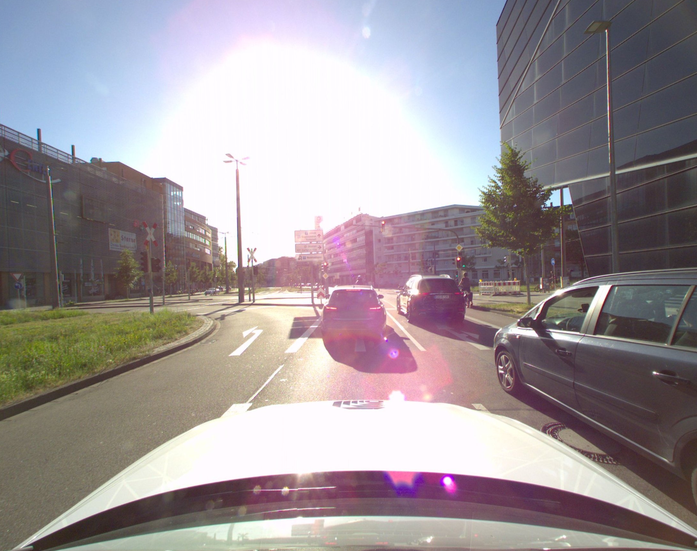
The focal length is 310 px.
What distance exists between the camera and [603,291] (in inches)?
110

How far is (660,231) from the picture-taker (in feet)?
39.6

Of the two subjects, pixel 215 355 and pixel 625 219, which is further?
pixel 625 219

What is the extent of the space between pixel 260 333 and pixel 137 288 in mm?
69261

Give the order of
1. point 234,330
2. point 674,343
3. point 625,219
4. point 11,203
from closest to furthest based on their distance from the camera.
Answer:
point 674,343 → point 234,330 → point 625,219 → point 11,203

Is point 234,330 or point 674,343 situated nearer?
point 674,343

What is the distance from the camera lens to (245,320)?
45.2 feet

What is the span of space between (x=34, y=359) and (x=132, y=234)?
6908cm

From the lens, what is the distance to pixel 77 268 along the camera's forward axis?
170 ft

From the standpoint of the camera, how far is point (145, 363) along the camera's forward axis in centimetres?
667

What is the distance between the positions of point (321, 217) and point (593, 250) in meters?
15.8

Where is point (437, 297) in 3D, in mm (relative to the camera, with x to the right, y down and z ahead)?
(3103, 763, 10796)

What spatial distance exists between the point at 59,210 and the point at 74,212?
3.29m

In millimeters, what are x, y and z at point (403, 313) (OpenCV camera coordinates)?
(2595, 1771, 14524)

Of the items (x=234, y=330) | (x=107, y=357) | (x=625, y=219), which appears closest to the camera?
(x=107, y=357)

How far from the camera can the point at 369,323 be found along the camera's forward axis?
8.02 meters

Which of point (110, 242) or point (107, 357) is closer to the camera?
point (107, 357)

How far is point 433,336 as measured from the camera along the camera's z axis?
849 centimetres

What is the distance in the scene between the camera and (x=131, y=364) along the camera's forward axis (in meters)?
6.27

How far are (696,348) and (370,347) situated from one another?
602 centimetres

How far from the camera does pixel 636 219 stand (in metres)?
13.1

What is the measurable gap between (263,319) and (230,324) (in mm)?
1561

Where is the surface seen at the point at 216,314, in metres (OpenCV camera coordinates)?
(-7.15, 2.11, 16.97)
